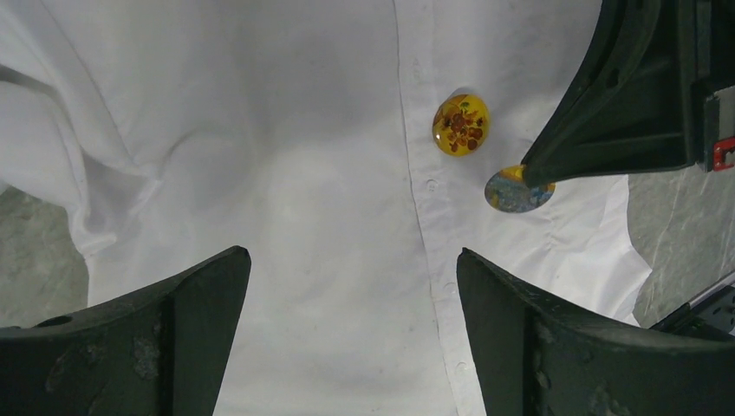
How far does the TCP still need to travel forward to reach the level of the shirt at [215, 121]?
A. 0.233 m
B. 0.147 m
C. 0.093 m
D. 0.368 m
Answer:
C.
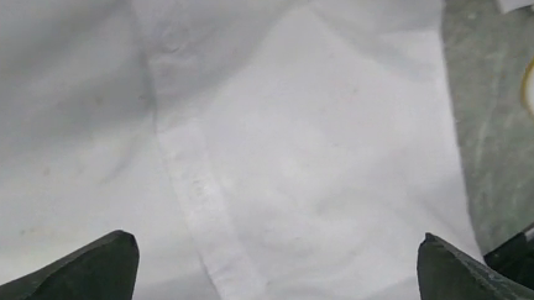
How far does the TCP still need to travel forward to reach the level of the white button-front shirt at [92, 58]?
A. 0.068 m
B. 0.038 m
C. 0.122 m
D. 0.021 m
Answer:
C.
